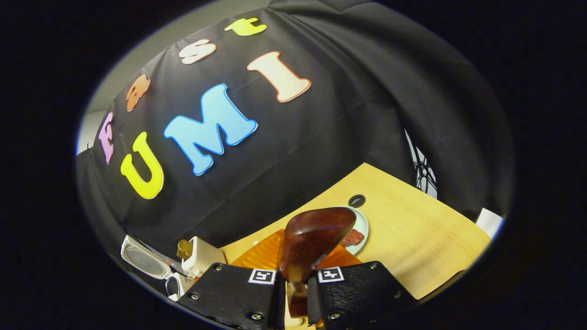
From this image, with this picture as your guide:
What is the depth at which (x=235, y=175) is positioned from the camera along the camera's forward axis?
592mm

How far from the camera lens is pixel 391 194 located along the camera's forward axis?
35.8 centimetres

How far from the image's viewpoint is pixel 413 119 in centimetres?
40.1

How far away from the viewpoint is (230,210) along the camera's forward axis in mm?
625

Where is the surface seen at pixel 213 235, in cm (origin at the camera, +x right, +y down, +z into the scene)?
(-44.3, 41.7, 64.4)

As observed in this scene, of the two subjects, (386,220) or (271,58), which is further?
(271,58)

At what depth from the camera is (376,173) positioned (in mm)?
467

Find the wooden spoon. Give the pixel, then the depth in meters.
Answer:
[312,243], 0.058 meters

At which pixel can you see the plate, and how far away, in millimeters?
[360, 229], 321 millimeters

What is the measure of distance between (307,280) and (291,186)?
576 mm

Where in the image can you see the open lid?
(142,261)

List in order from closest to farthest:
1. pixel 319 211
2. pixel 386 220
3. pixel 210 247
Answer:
pixel 319 211, pixel 386 220, pixel 210 247

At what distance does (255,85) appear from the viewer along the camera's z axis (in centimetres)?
51.1

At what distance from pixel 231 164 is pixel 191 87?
46.0 centimetres

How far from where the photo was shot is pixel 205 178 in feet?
1.865

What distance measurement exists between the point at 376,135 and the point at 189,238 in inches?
45.87

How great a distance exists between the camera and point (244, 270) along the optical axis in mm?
65

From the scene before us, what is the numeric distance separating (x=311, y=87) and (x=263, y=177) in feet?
1.558

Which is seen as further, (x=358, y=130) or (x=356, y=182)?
(x=358, y=130)

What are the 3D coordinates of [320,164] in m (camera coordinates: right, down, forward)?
(0.110, -0.016, 0.628)
